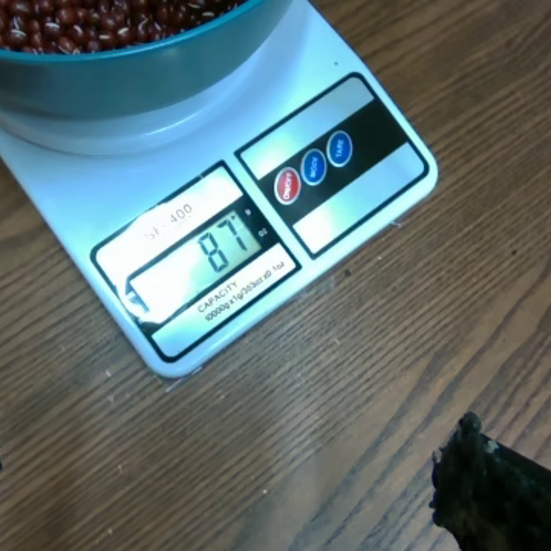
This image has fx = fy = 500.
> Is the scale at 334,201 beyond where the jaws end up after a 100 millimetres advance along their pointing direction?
yep
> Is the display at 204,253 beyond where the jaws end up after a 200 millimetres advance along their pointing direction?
nope
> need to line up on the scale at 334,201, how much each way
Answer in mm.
right by 51, up by 9
